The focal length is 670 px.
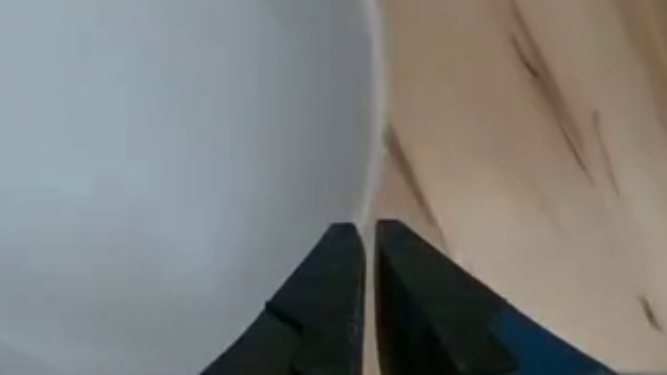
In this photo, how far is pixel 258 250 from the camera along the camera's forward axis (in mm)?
176

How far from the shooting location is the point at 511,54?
0.152 m

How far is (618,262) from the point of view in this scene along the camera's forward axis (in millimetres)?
161

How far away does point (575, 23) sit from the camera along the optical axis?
0.482ft

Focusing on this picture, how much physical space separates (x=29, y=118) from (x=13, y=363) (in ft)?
0.250

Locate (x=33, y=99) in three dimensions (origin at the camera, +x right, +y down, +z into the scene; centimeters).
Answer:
(-8.2, -2.4, 17.9)

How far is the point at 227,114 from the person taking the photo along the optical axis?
0.552ft

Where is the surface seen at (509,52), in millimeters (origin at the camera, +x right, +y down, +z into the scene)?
(40, -31, 152)

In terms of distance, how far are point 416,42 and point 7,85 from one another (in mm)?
113

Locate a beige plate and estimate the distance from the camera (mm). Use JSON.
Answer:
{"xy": [44, 54], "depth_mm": 174}

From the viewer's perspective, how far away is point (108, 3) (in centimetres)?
16.6

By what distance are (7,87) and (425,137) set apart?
115mm

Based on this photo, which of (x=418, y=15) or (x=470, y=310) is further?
(x=418, y=15)

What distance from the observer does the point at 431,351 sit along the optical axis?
0.073 metres

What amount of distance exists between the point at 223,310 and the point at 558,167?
0.093 meters

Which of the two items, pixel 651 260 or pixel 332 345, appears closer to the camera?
pixel 332 345

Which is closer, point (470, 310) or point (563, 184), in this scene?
point (470, 310)

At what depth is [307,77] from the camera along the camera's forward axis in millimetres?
161
